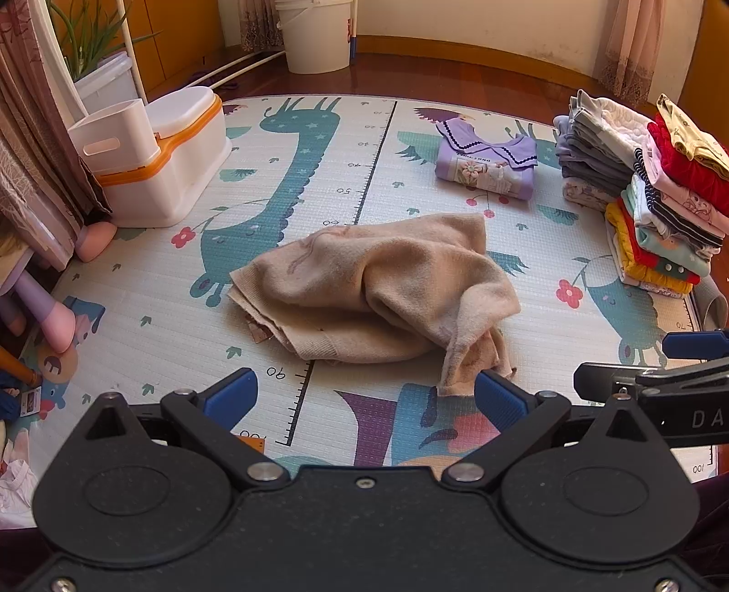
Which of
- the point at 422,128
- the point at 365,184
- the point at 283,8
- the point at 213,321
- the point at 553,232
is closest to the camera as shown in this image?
the point at 213,321

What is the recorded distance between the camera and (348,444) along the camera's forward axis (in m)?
0.407

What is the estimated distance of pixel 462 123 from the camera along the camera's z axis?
0.758 m

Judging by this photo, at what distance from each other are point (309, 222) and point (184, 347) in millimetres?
329

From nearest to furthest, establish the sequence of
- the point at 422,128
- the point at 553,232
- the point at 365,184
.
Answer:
the point at 553,232 → the point at 365,184 → the point at 422,128

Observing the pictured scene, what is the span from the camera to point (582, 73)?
1138mm

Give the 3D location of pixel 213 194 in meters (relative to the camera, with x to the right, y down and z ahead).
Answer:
(-0.358, -0.232, 0.712)

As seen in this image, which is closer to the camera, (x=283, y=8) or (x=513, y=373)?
(x=513, y=373)

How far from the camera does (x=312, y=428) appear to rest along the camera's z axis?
0.420m

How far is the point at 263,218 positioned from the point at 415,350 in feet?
1.338

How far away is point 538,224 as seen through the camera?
2.064 feet

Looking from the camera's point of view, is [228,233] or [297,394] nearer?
[297,394]

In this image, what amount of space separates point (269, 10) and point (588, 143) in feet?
4.819

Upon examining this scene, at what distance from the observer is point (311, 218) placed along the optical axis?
0.646 metres

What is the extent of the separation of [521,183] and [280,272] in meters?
0.519

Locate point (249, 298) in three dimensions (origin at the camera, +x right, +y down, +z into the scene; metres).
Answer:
(-0.180, 0.007, 0.503)

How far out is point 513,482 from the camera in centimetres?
5.3

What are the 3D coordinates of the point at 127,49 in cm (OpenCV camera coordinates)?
(-81.8, -83.8, 70.6)

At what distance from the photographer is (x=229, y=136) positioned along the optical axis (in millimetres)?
879

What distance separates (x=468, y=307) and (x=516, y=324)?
0.138 metres

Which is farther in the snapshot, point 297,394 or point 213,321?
point 213,321

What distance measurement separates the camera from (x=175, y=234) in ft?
2.101

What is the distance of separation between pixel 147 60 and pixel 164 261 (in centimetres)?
110.2
